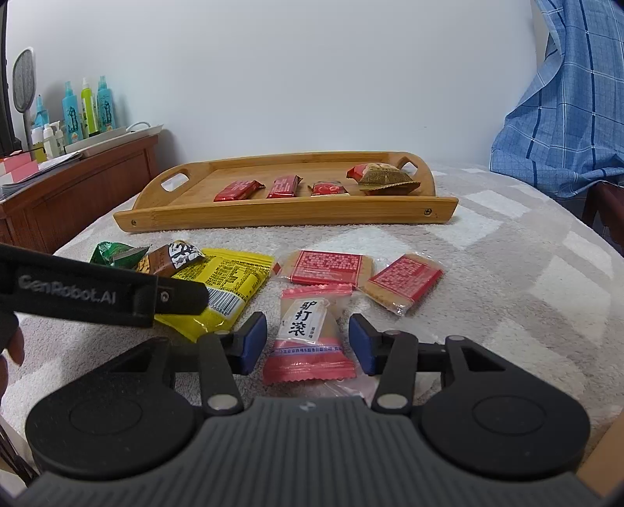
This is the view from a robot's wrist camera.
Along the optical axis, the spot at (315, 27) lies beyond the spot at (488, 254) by 32.5 cm.
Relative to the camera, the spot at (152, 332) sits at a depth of 17.0 cm.
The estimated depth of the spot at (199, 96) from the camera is 65.2 cm.
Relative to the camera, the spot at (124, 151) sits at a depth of 52.8 cm.
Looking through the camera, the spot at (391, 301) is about 16.8 cm away.
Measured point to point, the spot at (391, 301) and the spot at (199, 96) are 73.0 cm apart.
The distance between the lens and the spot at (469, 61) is 51.9 cm.
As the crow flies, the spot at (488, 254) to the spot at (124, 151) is 68.1 cm.
